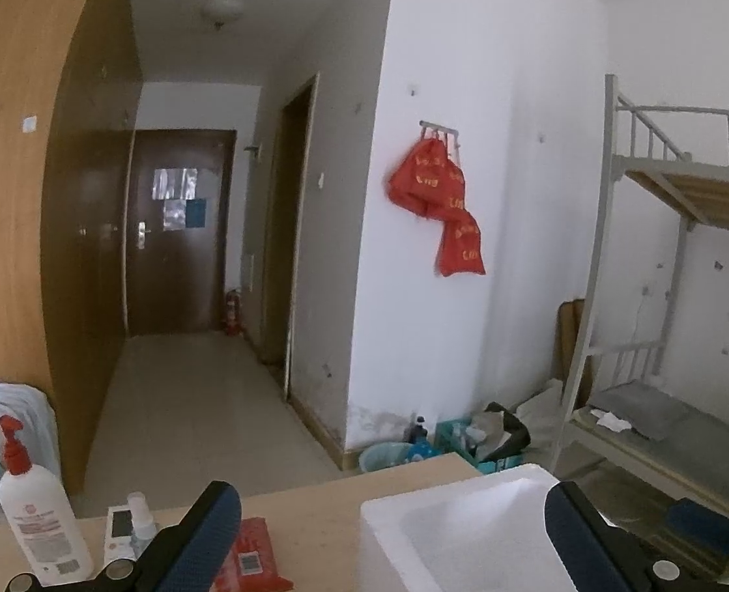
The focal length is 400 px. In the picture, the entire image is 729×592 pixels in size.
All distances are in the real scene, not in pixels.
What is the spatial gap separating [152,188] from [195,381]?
194.1 centimetres

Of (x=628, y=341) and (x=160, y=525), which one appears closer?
(x=160, y=525)

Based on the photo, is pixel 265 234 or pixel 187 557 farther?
pixel 265 234

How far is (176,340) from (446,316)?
269.9 centimetres

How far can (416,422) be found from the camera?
1.811 m

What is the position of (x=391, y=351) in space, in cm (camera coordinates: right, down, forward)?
(11.5, 23.9, 171.7)

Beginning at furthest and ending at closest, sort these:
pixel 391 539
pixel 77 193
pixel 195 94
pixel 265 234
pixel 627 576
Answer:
pixel 195 94 > pixel 265 234 > pixel 77 193 > pixel 391 539 > pixel 627 576

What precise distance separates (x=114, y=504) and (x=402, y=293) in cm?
152.8

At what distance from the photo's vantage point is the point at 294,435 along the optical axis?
2.004 m

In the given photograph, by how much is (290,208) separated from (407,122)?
123.3 cm

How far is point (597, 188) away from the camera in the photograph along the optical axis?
7.055 ft

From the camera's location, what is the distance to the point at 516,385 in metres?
2.143

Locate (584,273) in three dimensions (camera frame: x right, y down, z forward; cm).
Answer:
(134.4, -19.1, 222.5)

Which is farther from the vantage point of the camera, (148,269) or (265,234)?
(148,269)

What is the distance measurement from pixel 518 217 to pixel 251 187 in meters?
2.465

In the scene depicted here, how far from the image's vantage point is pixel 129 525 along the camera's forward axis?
349 millimetres

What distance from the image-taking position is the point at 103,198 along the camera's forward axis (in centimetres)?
218.7

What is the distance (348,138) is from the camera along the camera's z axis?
66.84 inches

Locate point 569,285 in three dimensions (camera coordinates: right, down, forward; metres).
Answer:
(1.213, -0.103, 2.186)

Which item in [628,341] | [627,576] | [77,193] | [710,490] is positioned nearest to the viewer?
[627,576]

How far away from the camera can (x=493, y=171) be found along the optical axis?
1.778m

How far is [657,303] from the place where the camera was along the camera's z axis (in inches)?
71.59

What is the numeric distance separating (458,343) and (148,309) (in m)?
2.971
